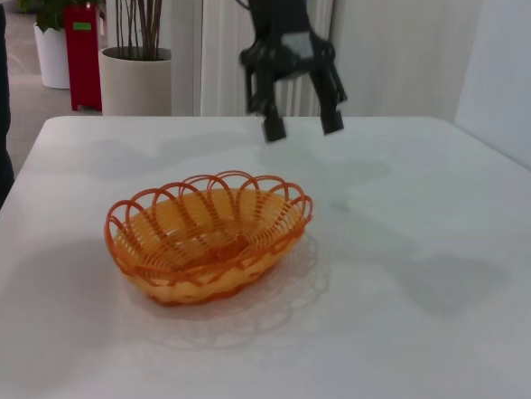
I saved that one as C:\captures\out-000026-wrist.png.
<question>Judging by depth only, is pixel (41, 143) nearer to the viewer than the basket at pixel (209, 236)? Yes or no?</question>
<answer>no</answer>
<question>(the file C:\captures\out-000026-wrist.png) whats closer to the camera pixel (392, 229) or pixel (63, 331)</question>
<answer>pixel (63, 331)</answer>
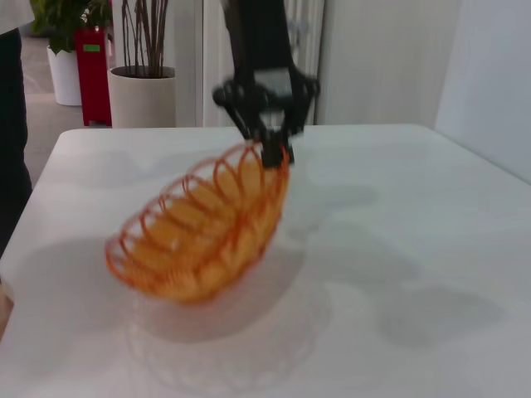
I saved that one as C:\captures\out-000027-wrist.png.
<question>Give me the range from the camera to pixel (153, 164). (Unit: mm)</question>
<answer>647</answer>
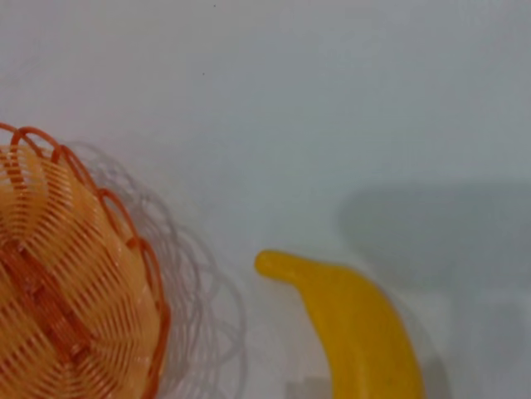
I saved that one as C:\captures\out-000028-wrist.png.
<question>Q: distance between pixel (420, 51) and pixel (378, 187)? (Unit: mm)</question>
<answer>88</answer>
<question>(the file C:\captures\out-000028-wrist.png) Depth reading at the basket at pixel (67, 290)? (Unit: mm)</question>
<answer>258</answer>
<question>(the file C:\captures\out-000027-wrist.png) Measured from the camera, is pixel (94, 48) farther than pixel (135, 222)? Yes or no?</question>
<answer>yes</answer>
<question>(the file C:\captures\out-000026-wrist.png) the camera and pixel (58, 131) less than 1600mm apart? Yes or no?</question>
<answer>yes</answer>
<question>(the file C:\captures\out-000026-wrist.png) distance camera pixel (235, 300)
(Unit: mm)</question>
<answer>396</answer>
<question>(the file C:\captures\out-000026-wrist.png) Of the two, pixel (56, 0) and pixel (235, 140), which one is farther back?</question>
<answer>pixel (56, 0)</answer>
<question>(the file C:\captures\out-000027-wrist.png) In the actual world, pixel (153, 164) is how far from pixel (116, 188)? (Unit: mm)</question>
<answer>85</answer>
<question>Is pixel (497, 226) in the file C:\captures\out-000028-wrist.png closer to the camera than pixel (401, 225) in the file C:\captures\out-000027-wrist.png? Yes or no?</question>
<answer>yes</answer>
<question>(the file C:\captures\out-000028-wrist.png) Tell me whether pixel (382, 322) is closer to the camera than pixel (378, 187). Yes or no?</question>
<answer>yes</answer>
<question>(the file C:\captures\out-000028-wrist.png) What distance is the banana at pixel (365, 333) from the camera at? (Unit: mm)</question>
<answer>205</answer>
